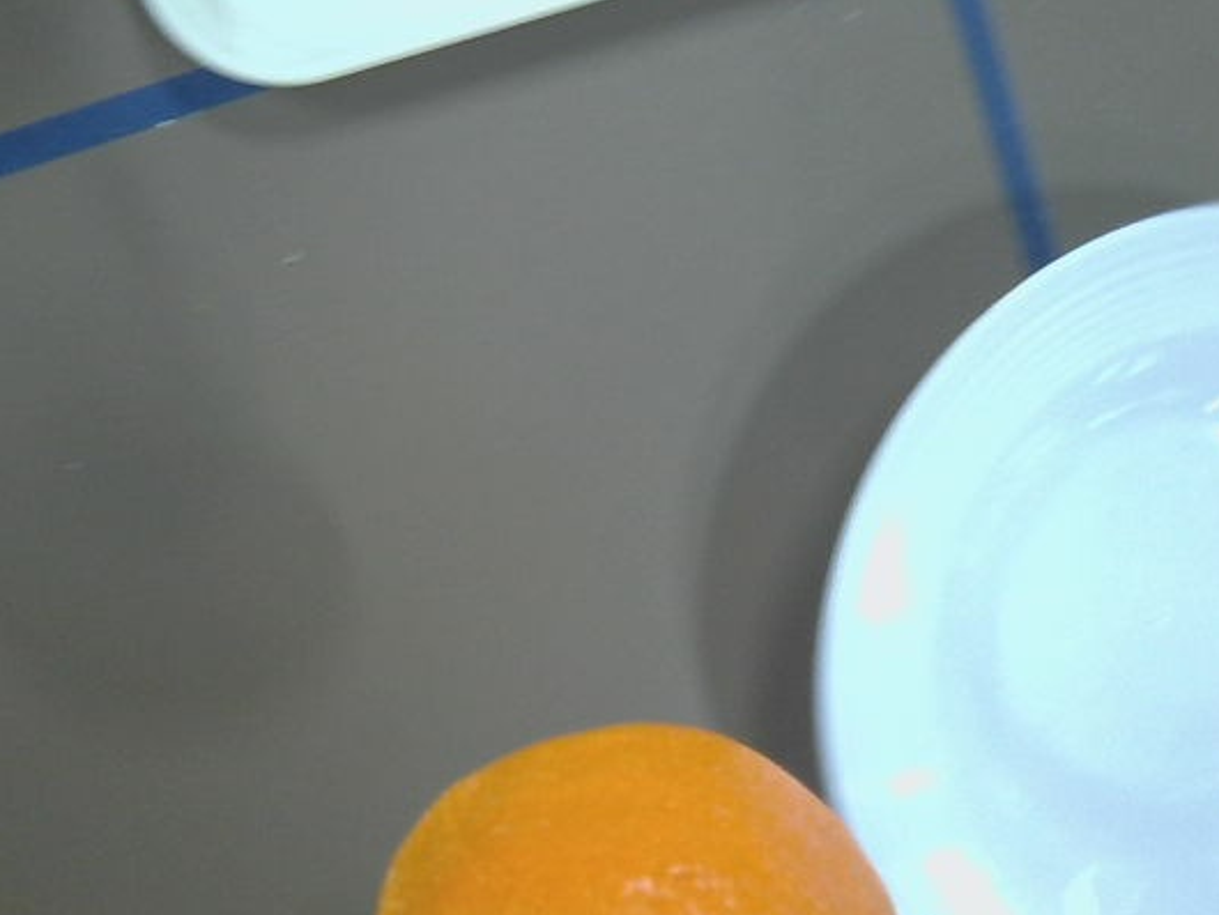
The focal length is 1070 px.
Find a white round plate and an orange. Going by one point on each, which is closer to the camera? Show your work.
White round plate: pixel (1052, 628), depth ≈ 28.6 cm
Orange: pixel (638, 828), depth ≈ 12.8 cm
Compare the depths: 12.8 < 28.6
Answer: orange
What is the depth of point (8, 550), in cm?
26.4
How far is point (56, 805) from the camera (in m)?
0.27
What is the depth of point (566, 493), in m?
0.28
